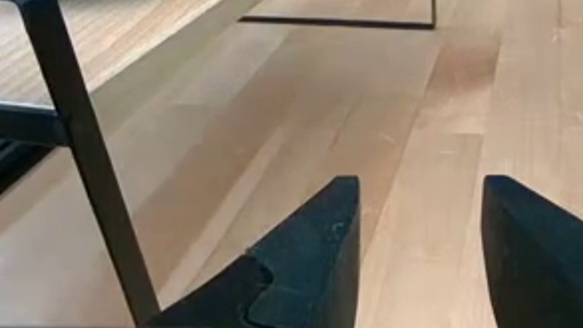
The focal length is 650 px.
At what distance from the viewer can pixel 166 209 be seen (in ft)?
1.264

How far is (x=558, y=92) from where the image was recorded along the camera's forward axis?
426 millimetres

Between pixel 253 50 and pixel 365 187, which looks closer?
pixel 365 187

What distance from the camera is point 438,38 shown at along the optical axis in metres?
0.531

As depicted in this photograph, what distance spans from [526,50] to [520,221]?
441 millimetres

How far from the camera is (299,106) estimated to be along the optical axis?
0.467 meters

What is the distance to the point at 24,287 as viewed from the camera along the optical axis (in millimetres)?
349

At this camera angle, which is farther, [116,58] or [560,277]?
[116,58]

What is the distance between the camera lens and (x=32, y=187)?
42.8 cm

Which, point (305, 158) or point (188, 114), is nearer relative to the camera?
point (305, 158)

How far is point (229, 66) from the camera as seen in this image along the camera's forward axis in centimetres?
54.6

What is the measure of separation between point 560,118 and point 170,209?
248 millimetres

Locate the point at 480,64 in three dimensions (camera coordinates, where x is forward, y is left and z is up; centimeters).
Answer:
(47.9, -14.6, 7.6)

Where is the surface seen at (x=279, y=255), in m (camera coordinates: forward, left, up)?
(0.076, 0.001, -0.010)

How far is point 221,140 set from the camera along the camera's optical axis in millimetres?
443

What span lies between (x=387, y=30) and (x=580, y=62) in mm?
172

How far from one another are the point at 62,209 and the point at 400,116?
218 mm

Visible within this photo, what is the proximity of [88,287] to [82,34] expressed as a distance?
0.522 feet

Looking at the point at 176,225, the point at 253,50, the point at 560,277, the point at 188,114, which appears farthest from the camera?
the point at 253,50

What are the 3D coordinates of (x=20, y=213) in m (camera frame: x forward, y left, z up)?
(0.406, 0.158, -0.028)

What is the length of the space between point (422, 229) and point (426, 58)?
20.9 centimetres

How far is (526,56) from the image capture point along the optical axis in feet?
1.567

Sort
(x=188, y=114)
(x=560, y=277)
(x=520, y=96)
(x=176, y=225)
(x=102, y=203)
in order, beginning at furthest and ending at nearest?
(x=188, y=114), (x=520, y=96), (x=176, y=225), (x=102, y=203), (x=560, y=277)
